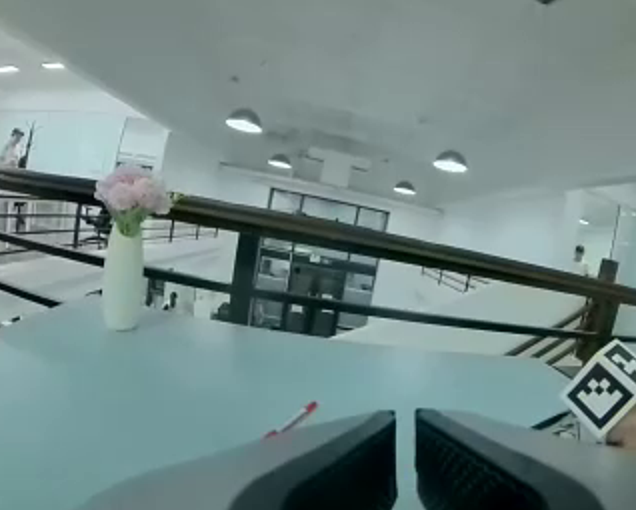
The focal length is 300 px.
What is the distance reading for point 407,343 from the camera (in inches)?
82.70

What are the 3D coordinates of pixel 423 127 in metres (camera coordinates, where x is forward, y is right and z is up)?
(4.964, 1.787, 2.333)

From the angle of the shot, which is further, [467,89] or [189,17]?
[467,89]

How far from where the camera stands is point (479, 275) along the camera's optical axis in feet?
2.809

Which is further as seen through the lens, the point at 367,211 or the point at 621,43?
the point at 367,211

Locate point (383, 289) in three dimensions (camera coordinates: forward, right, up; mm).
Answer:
(7617, 1649, -880)

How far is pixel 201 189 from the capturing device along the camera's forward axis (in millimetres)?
6470

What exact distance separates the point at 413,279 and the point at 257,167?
466.0 centimetres

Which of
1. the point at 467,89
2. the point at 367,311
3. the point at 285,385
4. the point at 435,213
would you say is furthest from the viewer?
the point at 435,213

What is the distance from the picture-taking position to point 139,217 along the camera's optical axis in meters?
0.528

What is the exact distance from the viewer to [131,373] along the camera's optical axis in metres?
0.429

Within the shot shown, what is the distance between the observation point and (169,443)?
305mm

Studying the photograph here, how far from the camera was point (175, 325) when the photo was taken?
2.087 feet

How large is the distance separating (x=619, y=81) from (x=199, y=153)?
23.219ft

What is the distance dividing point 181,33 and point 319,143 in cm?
343.9

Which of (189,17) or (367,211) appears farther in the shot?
(367,211)

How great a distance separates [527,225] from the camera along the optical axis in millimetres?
4008

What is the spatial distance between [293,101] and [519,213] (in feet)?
14.187

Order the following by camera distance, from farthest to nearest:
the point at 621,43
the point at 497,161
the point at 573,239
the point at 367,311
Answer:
the point at 497,161 > the point at 573,239 > the point at 621,43 > the point at 367,311

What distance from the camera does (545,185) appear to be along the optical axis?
3.179 metres

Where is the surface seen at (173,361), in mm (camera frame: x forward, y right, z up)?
(491, -248, -172)

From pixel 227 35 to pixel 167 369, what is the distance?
14.462ft

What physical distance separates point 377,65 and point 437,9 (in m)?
1.271
